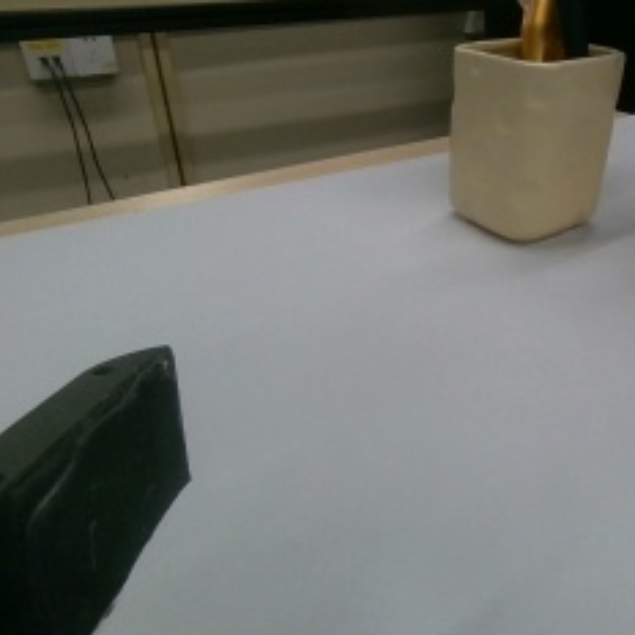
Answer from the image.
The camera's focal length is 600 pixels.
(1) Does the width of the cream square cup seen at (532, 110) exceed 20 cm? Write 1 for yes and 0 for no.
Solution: 0
